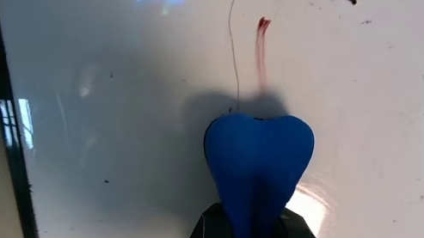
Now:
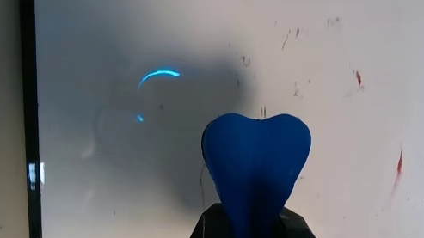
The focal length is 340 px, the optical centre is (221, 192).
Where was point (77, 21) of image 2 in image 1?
out of view
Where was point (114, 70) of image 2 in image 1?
out of view
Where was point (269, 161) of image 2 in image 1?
moved
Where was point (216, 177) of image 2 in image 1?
on the gripper
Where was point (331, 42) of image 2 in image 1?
out of view
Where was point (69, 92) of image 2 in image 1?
out of view
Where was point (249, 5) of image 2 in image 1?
out of view
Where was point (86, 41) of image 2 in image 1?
out of view
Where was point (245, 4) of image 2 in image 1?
out of view
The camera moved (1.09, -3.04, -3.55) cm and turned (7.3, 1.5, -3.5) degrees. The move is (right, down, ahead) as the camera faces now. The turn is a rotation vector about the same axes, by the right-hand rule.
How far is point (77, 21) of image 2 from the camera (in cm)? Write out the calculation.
Match in image 1: out of view, so can't triangulate
Estimated depth ≈ 12.1 cm
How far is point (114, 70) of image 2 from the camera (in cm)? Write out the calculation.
Match in image 1: out of view, so can't triangulate
Estimated depth ≈ 12.7 cm
